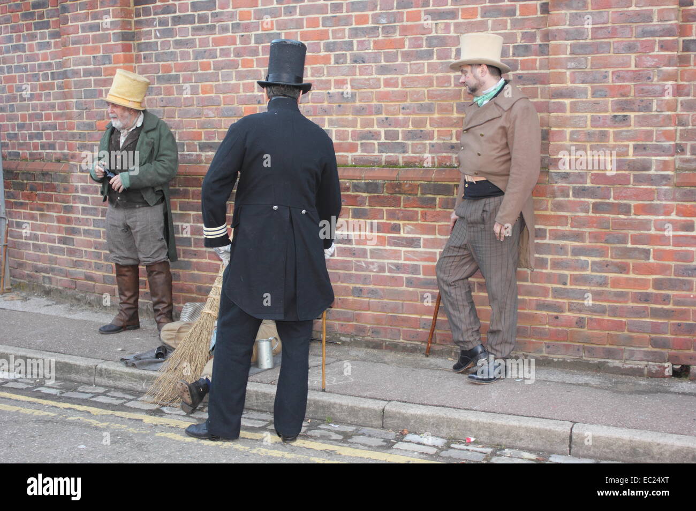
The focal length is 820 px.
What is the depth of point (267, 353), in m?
6.16
